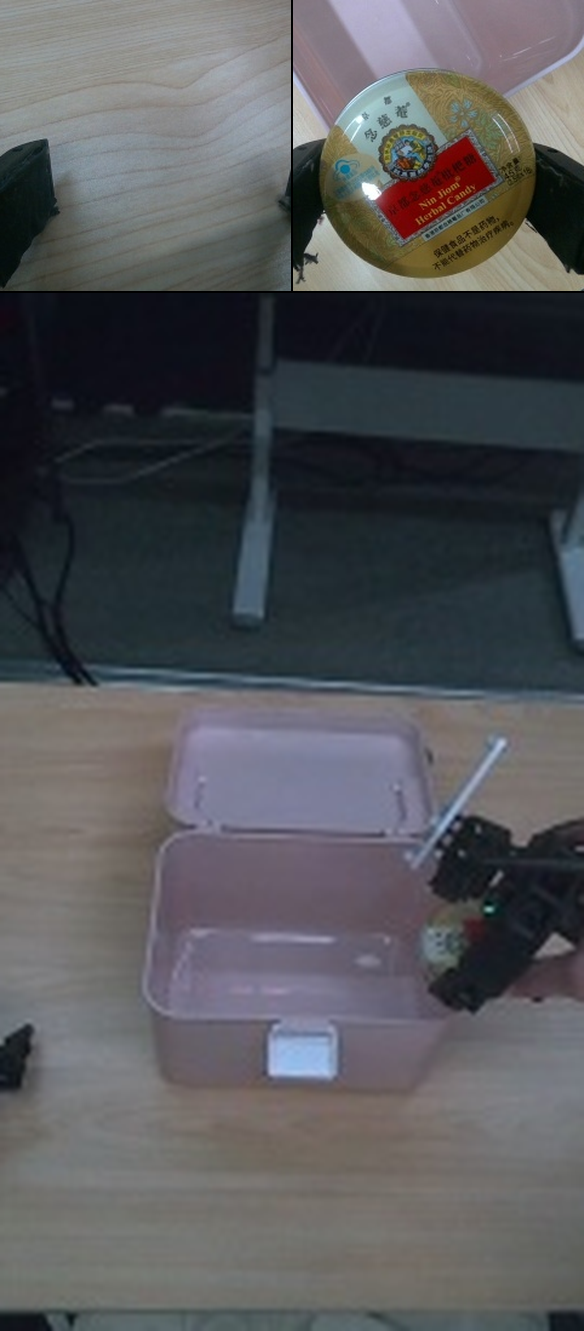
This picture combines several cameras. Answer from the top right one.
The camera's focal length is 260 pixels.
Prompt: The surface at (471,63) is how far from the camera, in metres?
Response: 0.272

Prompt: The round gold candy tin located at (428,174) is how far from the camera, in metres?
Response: 0.079

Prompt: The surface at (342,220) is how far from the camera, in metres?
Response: 0.078

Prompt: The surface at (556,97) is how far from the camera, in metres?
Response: 0.301

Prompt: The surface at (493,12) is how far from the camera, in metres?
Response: 0.227

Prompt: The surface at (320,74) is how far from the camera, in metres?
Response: 0.235

